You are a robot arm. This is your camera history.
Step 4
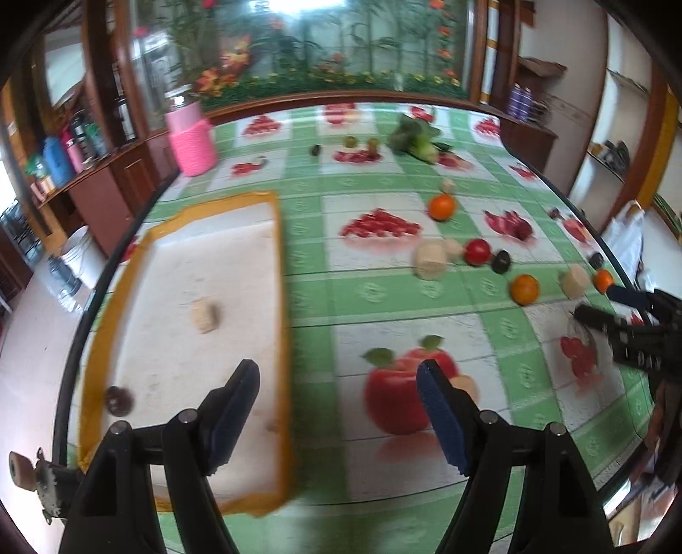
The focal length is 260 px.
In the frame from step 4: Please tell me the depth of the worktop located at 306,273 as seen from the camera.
9.9 inches
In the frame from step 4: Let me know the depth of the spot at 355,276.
9.8 inches
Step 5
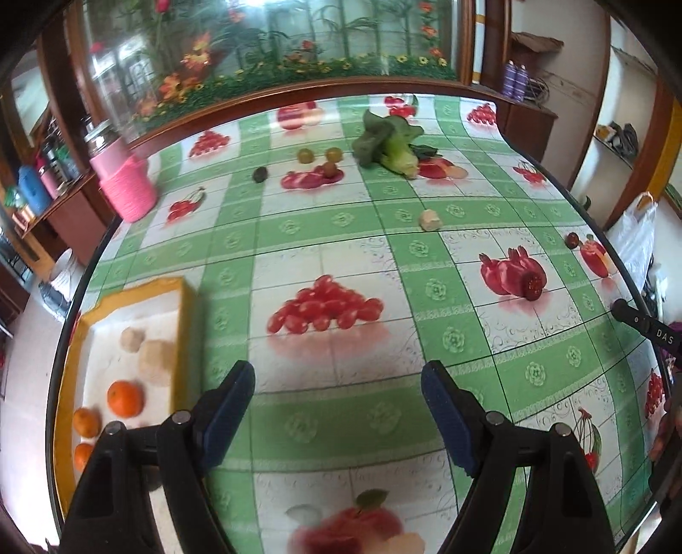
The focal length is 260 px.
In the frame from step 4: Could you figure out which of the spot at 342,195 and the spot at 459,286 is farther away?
the spot at 342,195
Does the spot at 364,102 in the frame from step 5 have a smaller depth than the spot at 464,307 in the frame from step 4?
no
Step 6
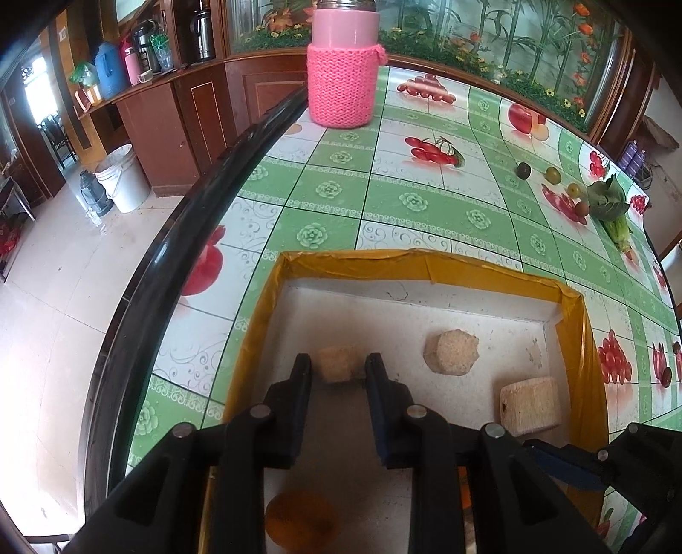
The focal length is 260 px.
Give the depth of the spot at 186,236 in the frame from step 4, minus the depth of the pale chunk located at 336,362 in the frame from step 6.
7.0 inches
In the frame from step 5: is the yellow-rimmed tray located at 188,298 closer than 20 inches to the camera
yes
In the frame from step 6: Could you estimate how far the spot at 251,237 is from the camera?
6.7 inches
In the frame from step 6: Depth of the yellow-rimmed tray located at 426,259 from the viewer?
4.6 inches
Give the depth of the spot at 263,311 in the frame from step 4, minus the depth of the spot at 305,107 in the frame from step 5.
-6.8 inches
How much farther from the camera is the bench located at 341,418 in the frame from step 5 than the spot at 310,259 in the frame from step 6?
1.7 inches
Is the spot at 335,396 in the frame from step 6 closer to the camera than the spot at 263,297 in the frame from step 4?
yes
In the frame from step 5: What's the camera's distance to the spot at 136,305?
8.2 inches
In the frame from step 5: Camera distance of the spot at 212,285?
9.5 inches
